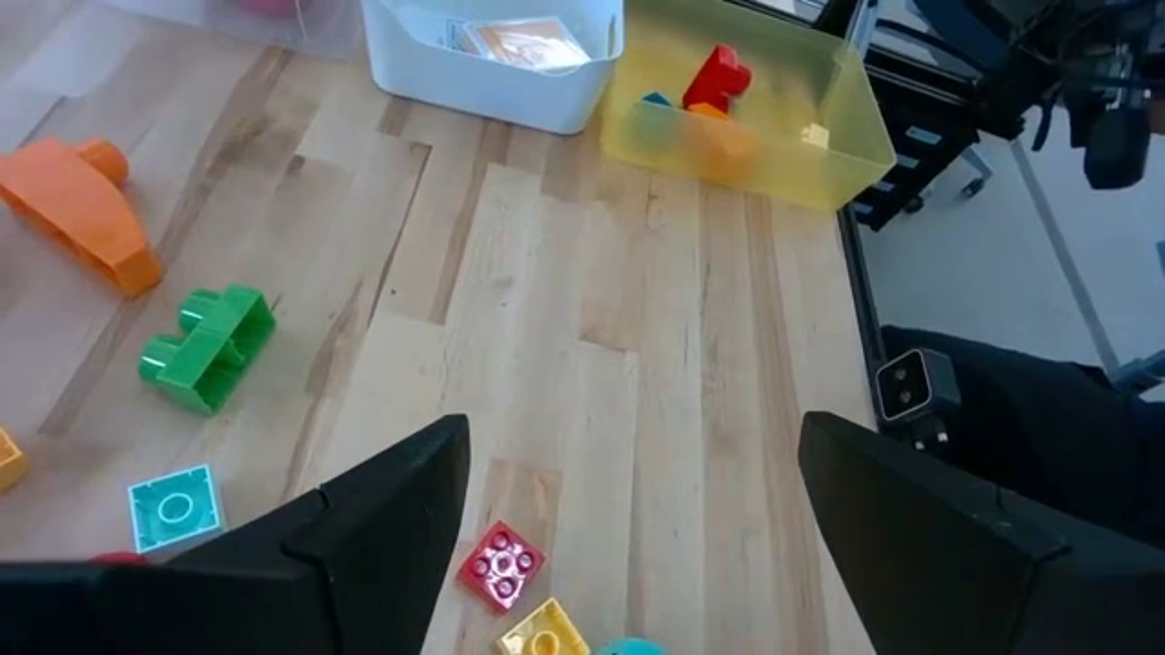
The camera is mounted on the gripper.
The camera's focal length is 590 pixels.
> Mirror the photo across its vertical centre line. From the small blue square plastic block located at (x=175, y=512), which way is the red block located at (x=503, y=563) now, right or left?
Left.
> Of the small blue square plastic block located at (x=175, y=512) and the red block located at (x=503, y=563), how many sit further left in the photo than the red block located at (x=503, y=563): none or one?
One.
